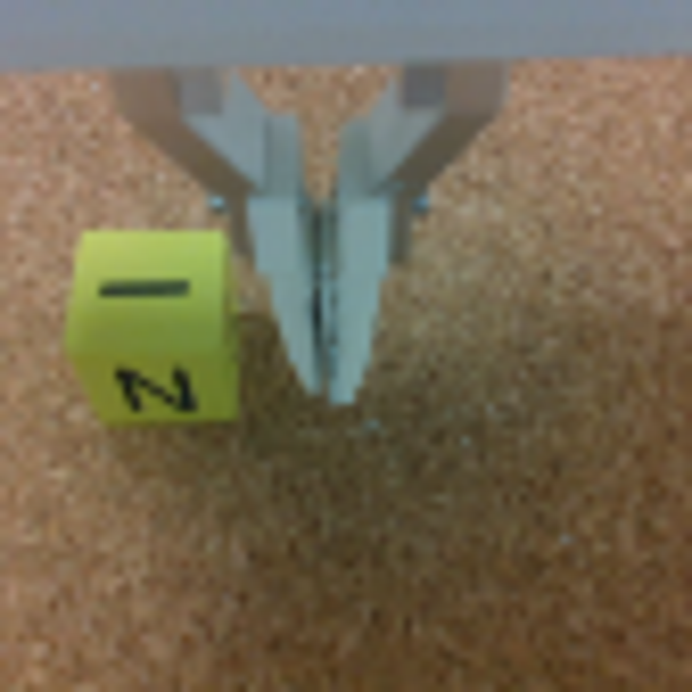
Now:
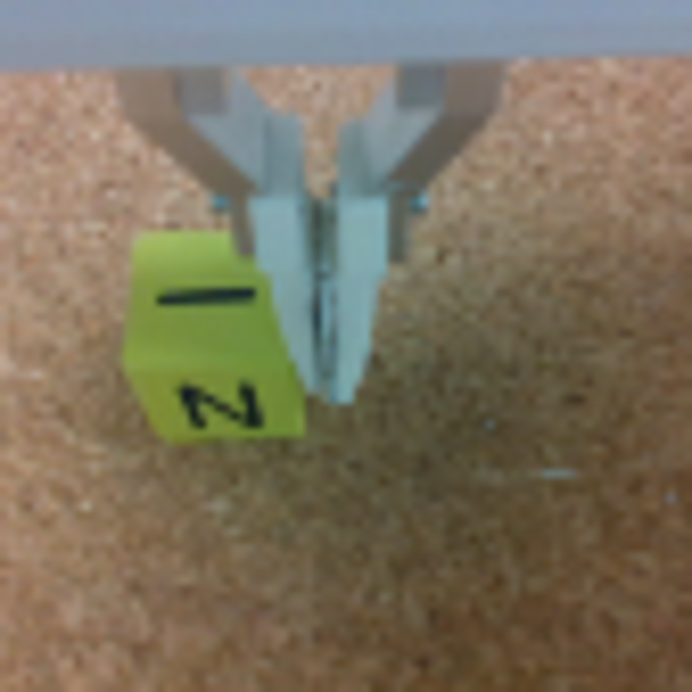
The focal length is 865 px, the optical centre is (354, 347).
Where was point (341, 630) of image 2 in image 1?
[175, 571]
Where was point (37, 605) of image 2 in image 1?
out of view
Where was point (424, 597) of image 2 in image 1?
[250, 538]
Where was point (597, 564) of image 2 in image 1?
[403, 501]
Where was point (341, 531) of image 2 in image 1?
[178, 486]
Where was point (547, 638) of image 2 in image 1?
[357, 566]
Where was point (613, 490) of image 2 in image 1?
[420, 438]
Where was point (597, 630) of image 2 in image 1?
[400, 557]
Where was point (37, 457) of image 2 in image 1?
out of view
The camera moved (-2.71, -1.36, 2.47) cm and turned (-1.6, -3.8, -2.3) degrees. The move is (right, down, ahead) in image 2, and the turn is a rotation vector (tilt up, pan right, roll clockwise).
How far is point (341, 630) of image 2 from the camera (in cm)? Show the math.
Same point in image 1: (175, 571)
Lens distortion: small
With the camera's turn undone = (175, 571) rotated by (1.6, 3.8, 2.3) degrees = (227, 537)
Disparity in x = 227 - 341 = -114 px
Pixels from centre = 227 - 354 = -127 px
Depth = (focal length · move right - pixels from centre · move ahead) / disparity = (865 · (-2.71) - (-127) · 2.47) / (-114) = (-2344.15 - (-313.69)) / (-114) = -2030.46 / (-114) = 17.8 cm
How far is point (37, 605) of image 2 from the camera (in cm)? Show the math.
Same point in image 1: out of view, so can't triangulate
Depth ≈ 18.3 cm
